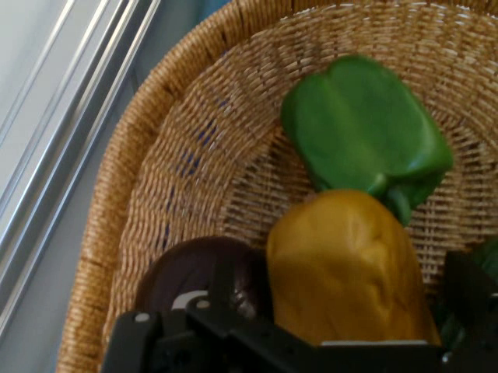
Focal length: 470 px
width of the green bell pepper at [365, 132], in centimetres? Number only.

8.6

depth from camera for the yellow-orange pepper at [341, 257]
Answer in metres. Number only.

0.176

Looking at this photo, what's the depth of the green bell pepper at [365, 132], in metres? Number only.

0.223

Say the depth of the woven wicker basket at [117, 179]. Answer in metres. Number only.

0.241

